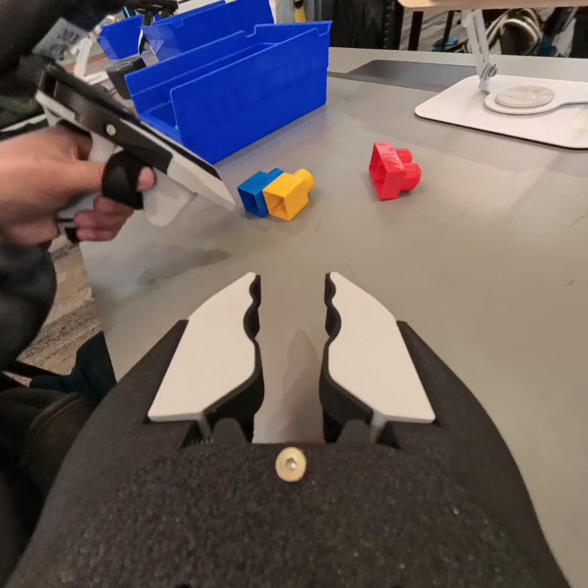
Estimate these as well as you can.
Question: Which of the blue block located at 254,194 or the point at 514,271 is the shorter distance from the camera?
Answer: The point at 514,271.

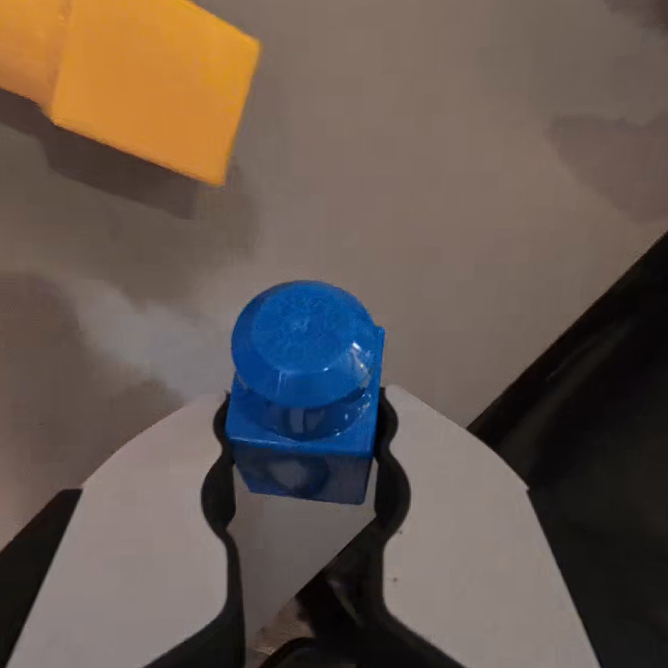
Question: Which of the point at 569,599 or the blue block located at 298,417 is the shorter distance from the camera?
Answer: The point at 569,599.

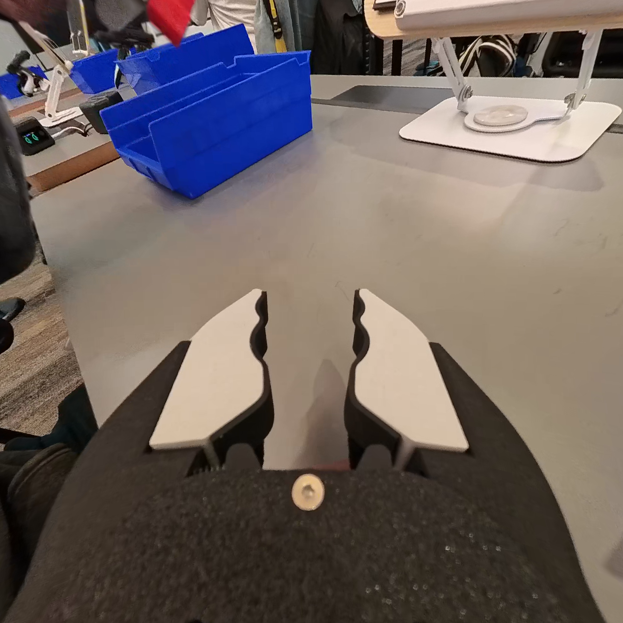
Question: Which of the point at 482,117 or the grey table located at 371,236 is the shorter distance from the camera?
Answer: The grey table located at 371,236.

